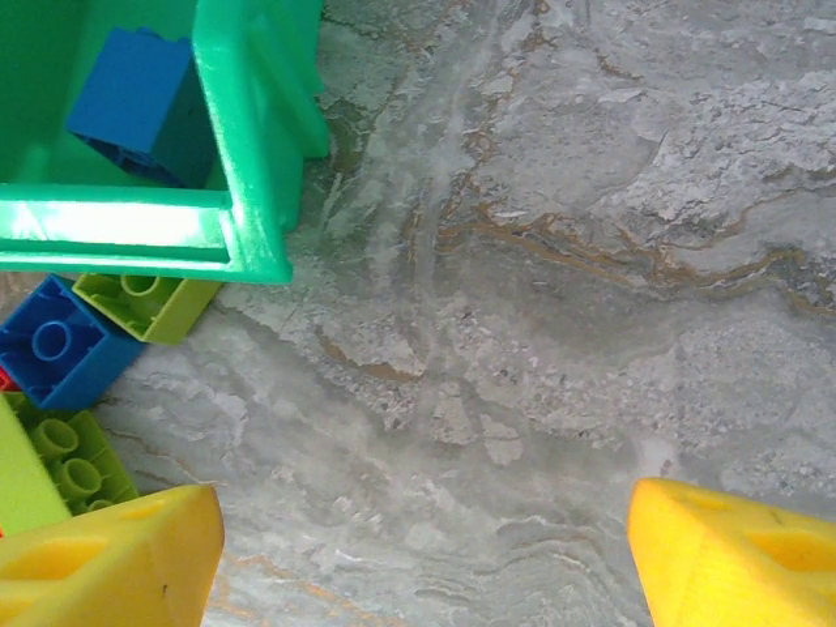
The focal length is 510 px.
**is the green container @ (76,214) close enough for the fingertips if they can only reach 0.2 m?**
Yes

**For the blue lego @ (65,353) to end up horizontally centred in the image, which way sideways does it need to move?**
Right

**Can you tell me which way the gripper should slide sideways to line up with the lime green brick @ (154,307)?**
Left

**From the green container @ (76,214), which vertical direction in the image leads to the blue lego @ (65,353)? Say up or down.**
Down

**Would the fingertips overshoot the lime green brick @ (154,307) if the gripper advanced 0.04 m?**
No

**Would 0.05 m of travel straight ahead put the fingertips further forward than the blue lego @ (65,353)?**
No

